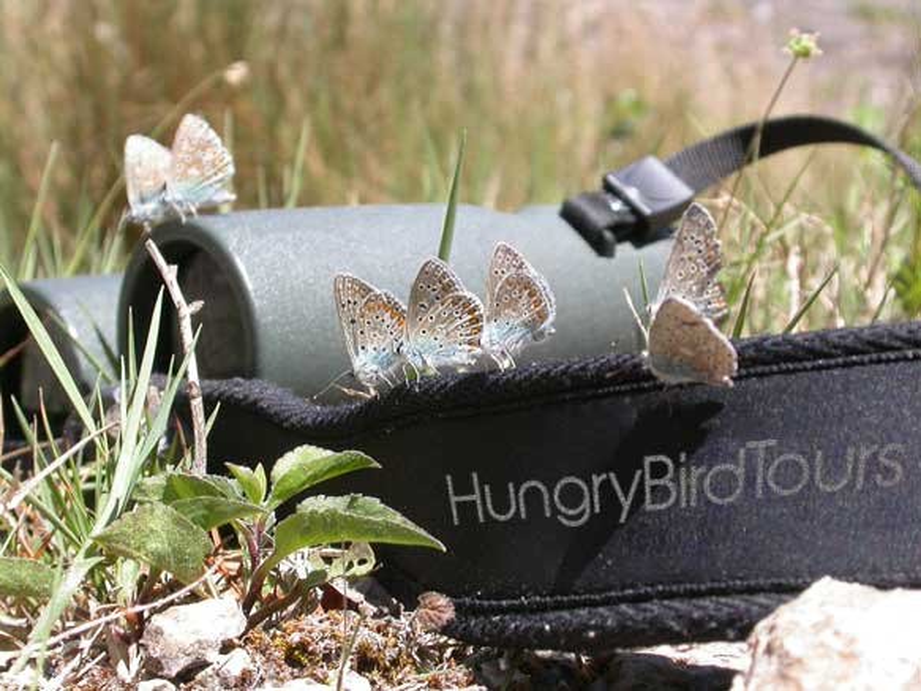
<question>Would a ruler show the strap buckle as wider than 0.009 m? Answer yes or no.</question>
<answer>Yes</answer>
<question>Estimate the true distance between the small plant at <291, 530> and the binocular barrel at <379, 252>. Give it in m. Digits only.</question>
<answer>0.128</answer>
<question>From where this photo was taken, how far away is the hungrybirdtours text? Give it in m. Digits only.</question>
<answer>0.409</answer>
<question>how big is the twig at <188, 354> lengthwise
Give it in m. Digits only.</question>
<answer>0.051</answer>
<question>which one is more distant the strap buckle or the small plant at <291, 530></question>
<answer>strap buckle</answer>
